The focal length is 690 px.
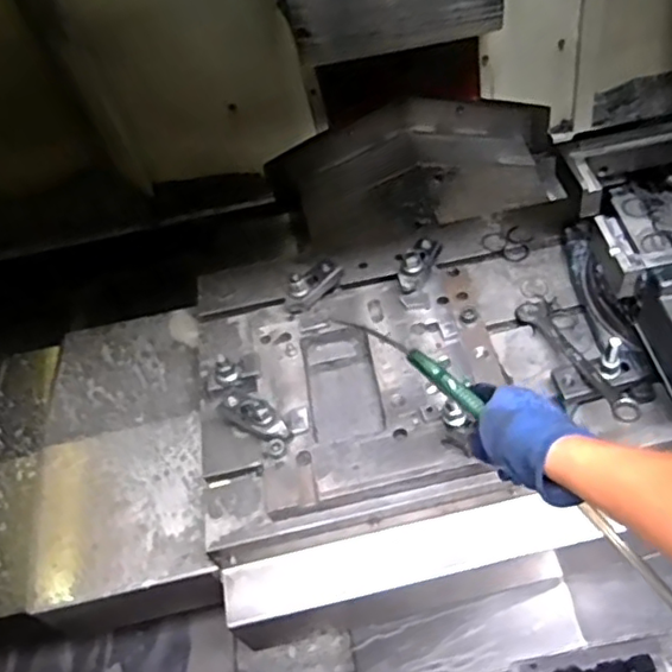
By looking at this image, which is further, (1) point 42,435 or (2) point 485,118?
(2) point 485,118

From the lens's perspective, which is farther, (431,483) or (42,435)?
(42,435)

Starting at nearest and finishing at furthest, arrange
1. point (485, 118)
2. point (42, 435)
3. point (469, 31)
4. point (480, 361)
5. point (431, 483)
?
point (431, 483)
point (480, 361)
point (42, 435)
point (469, 31)
point (485, 118)

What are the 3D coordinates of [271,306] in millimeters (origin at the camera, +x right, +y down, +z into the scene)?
(-88, -39, 1054)

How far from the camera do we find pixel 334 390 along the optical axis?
0.968 meters

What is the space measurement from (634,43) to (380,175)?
0.636 metres

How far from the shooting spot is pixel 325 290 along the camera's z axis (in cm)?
101.8

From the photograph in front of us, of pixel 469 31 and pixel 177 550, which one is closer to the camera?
pixel 177 550

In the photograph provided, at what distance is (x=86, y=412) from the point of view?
1088 millimetres

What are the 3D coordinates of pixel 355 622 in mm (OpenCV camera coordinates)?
(35, 442, 1028)

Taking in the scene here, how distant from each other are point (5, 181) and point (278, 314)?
34.84 inches

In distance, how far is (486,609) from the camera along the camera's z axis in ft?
3.150

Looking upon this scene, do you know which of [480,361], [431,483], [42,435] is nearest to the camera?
[431,483]

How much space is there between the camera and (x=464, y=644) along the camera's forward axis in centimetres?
94.8

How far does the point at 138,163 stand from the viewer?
1635 millimetres

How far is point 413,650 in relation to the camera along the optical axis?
3.162ft

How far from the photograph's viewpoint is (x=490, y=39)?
151.0 cm

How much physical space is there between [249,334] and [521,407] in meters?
0.556

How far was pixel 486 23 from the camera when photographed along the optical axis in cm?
136.7

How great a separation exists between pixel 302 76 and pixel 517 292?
0.793m

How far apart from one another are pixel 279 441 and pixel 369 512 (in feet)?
0.481

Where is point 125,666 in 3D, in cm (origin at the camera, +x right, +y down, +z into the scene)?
(-35.6, 57.8, 122.1)

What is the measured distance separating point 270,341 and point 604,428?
482 millimetres
